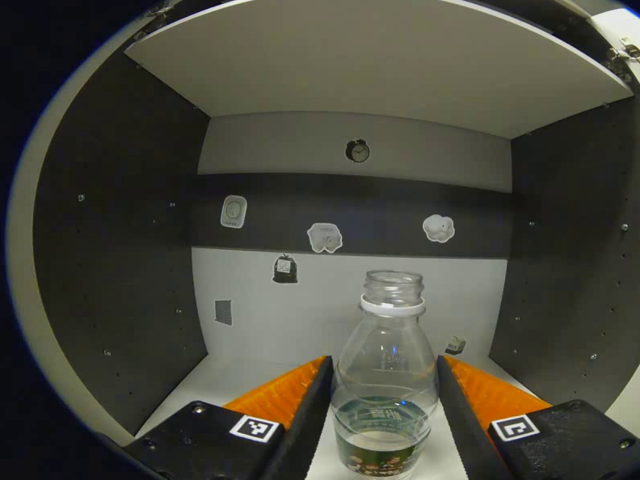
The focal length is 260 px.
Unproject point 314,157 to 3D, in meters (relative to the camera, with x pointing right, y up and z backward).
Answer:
(-0.011, 0.124, -0.330)

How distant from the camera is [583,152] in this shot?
0.155 m

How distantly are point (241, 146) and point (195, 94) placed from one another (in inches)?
4.63

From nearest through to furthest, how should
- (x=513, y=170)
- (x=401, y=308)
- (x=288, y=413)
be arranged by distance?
(x=288, y=413), (x=401, y=308), (x=513, y=170)

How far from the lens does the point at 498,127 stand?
0.272 meters

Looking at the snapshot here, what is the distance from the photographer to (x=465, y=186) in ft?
1.015

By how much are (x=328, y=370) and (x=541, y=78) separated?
0.334 meters

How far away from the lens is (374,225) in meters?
0.326

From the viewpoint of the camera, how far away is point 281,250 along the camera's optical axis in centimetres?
34.2

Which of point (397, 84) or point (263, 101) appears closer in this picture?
point (397, 84)

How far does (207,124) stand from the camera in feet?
1.117

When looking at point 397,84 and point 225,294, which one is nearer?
point 397,84

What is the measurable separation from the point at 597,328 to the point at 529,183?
242 millimetres

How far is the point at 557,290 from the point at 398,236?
22.0cm

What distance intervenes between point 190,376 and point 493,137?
610 mm

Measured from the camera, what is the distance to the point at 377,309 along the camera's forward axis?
112 mm

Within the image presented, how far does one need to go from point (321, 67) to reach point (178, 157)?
0.214 m

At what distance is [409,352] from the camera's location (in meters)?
0.106

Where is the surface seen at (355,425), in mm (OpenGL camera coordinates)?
(11, -109, -101)

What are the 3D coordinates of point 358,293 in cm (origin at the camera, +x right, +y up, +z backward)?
(4.9, -8.1, -33.4)

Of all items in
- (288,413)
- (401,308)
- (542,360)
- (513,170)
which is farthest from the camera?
(513,170)

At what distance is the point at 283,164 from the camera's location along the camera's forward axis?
1.098ft
